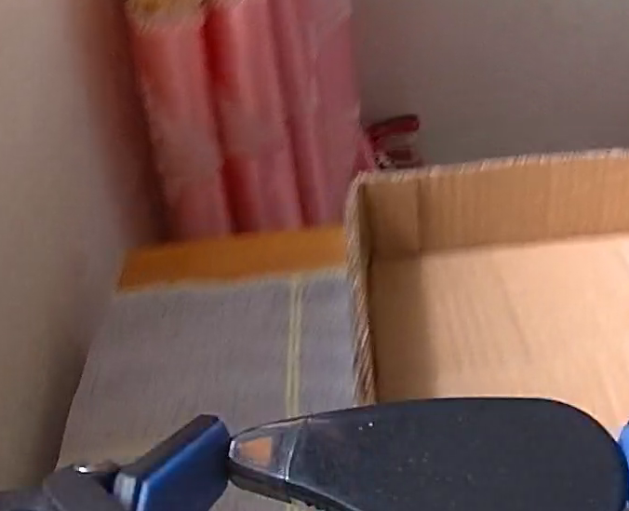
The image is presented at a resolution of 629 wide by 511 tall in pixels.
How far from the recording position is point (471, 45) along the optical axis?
1.22m

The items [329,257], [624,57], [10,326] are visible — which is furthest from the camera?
[624,57]

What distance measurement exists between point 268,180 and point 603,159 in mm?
307

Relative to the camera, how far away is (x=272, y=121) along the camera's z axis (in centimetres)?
58.9

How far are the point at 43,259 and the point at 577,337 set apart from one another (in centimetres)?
33.1

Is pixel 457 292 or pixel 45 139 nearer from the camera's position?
pixel 457 292

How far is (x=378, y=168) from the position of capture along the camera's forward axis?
3.883 feet

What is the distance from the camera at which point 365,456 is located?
0.13m

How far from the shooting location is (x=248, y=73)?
55.4 centimetres

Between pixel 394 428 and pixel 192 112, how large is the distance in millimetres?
467

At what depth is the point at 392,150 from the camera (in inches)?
49.13

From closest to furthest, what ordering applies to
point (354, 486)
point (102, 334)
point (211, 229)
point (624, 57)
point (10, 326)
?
point (354, 486) → point (10, 326) → point (102, 334) → point (211, 229) → point (624, 57)

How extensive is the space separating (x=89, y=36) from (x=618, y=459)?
0.52 meters

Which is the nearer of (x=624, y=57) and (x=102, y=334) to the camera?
(x=102, y=334)

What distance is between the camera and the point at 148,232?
2.116ft

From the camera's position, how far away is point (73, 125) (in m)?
0.49

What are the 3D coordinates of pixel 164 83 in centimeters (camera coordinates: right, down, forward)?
(-12.5, -13.9, 54.8)

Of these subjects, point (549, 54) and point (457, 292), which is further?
point (549, 54)

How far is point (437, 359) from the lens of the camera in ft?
1.18

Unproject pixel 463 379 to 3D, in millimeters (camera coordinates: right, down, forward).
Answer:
(75, 63, 343)

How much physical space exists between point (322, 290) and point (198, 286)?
8.4 centimetres

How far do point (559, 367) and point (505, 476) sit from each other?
23.4 centimetres

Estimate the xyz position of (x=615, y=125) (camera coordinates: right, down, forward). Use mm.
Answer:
(609, -271, 1306)
